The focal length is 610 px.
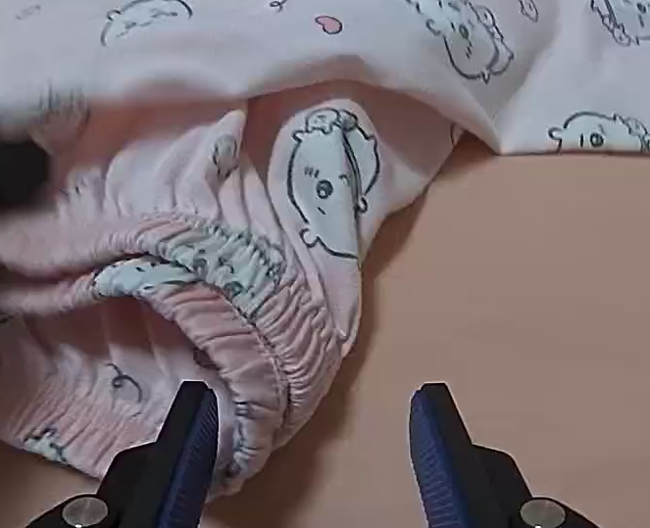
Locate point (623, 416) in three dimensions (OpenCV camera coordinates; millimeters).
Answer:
(81, 41, 146)

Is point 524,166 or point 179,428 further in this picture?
point 524,166

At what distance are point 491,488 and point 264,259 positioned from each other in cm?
8.1

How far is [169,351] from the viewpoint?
150 millimetres

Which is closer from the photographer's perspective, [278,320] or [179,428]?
[179,428]

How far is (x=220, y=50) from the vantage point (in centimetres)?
17.6

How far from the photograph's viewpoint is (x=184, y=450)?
9.6cm

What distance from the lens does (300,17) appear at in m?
0.18

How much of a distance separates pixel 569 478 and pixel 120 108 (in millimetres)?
165

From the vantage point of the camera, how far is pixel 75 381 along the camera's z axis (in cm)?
15.5

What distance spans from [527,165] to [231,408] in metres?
0.12

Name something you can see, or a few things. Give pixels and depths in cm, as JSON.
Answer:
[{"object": "pink pyjama trousers", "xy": [311, 19], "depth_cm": 18.4}, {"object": "elastic waistband", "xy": [257, 337], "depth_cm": 14.0}]

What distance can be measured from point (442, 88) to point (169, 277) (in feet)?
0.34

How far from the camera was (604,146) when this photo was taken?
0.612ft

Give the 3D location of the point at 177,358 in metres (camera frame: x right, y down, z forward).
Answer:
(-0.037, 0.024, 0.149)

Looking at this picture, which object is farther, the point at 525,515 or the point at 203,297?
the point at 203,297

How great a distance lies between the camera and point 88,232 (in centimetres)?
15.7

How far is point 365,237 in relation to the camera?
6.65 inches
